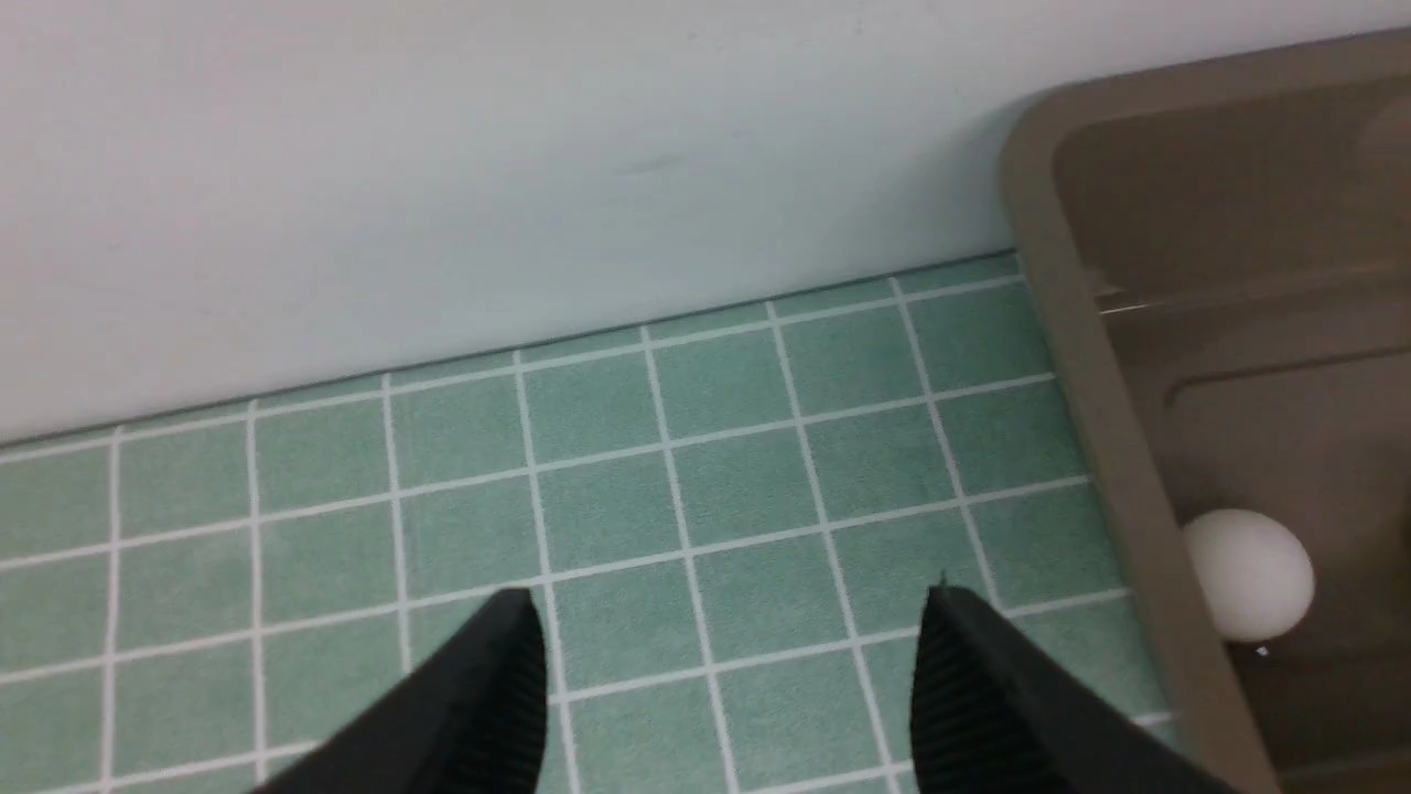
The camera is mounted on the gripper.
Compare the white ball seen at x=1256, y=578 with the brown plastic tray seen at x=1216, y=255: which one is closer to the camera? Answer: Looks like the white ball.
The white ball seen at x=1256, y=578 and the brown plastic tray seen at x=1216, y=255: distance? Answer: About 11.8 centimeters apart.
